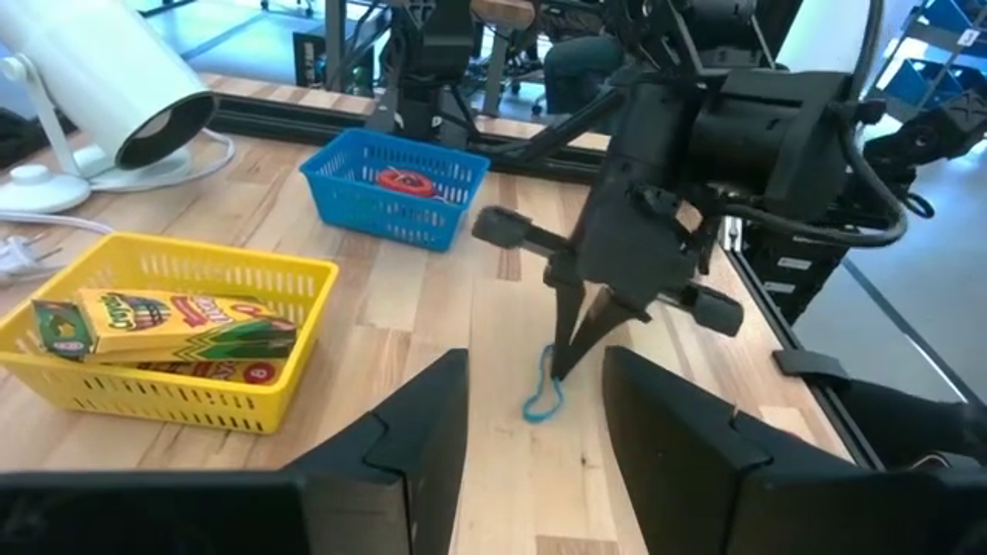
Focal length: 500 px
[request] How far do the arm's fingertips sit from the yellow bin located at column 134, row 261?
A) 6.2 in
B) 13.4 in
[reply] B) 13.4 in
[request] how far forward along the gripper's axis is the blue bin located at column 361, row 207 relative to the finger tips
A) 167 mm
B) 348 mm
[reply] B) 348 mm
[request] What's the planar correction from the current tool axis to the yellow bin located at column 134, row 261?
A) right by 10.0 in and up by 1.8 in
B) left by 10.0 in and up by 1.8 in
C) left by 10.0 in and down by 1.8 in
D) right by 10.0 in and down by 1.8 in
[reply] C) left by 10.0 in and down by 1.8 in
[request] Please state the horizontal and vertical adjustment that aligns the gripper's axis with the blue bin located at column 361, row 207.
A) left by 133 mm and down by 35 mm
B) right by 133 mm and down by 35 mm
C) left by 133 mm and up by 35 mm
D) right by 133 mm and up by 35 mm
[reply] A) left by 133 mm and down by 35 mm
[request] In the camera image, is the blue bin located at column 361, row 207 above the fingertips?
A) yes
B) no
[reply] A) yes
